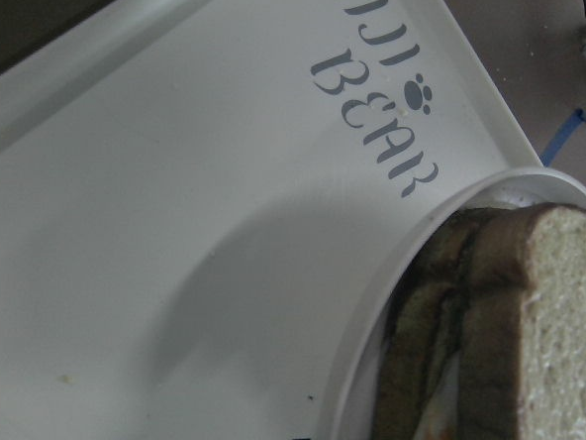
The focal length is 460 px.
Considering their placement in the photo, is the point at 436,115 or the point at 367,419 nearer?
the point at 367,419

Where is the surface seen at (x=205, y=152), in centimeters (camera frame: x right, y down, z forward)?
(-3.4, -2.6, 17.8)

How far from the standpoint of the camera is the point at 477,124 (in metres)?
0.26

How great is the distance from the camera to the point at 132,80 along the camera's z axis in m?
0.17

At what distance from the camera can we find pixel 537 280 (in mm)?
133

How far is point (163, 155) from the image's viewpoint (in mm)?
170

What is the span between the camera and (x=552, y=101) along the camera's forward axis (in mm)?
299

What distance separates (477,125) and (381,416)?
0.17m

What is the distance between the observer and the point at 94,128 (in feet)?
0.52

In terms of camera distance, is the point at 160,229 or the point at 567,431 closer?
the point at 567,431

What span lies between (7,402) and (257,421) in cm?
8.8

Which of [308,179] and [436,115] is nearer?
[308,179]

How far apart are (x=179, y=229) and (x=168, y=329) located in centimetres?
3.7

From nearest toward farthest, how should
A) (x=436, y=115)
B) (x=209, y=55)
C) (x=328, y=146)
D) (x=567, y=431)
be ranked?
(x=567, y=431)
(x=209, y=55)
(x=328, y=146)
(x=436, y=115)

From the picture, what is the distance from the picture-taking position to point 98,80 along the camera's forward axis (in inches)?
6.31

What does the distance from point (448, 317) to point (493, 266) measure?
2.2cm

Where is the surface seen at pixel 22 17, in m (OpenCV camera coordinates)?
(-0.090, -0.067, 0.150)

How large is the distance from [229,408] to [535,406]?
106 mm

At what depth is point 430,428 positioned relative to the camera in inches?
5.32

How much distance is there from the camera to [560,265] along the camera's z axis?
140 millimetres

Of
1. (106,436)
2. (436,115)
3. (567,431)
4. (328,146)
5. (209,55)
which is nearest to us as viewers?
(567,431)

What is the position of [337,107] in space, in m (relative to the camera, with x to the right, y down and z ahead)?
(0.020, -0.051, 0.211)

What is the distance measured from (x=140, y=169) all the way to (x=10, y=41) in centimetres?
5.7
